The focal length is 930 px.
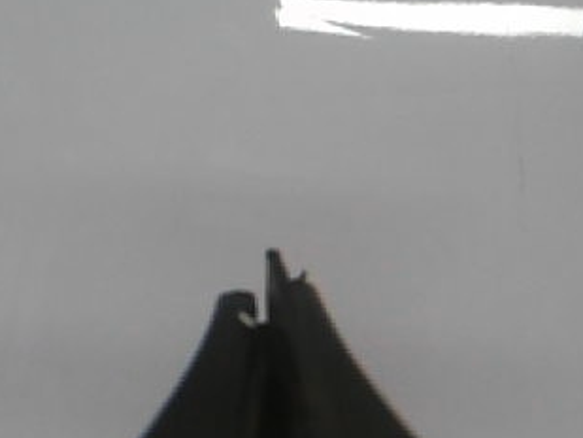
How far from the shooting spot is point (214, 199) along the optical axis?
353 millimetres

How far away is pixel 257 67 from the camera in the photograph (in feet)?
1.152

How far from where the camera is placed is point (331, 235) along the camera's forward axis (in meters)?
0.350

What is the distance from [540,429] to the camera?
34.9 cm

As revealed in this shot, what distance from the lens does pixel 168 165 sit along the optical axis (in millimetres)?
354

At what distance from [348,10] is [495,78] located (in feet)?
0.198

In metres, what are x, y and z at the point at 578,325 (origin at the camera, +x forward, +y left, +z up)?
(0.347, -0.103, -0.037)

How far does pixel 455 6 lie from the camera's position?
0.346 m

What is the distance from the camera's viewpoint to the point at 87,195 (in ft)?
1.171

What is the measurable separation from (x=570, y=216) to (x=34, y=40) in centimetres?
21.3

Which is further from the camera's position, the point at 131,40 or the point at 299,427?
the point at 131,40

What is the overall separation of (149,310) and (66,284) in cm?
3.4

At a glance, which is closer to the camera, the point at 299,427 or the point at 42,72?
the point at 299,427

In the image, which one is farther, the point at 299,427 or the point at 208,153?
the point at 208,153

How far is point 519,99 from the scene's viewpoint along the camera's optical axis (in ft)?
1.134

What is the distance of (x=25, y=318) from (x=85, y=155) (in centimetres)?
6.6

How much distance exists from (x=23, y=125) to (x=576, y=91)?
21.0 cm

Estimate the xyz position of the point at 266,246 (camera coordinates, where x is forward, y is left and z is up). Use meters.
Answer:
(0.352, 0.009, -0.010)

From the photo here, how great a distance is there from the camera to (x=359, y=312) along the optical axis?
351mm

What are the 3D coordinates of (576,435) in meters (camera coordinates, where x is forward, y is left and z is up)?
(0.349, -0.101, -0.075)

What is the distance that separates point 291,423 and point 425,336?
0.881 ft
